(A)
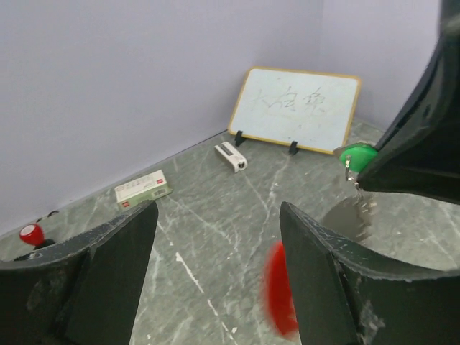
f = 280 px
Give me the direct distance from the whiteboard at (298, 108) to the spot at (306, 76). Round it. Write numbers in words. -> Ten centimetres
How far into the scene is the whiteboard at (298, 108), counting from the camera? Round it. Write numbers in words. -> Seventy-one centimetres
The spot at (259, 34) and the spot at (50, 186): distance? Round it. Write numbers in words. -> Sixty-four centimetres
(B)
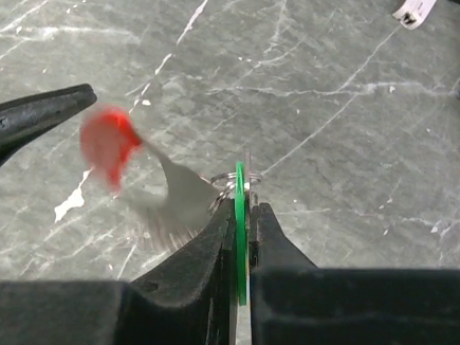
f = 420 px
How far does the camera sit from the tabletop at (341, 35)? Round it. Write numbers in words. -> Fifty-two centimetres
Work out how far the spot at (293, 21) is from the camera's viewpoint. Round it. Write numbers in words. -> Fifty-one centimetres
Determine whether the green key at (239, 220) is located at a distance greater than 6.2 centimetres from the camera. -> Yes
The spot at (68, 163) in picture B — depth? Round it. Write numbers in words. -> Forty-three centimetres
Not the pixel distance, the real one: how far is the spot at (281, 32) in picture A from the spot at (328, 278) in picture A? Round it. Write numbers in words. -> Eighty-one centimetres
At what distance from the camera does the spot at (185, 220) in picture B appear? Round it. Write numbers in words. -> Forty-six centimetres
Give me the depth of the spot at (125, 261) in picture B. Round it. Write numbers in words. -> Forty-four centimetres
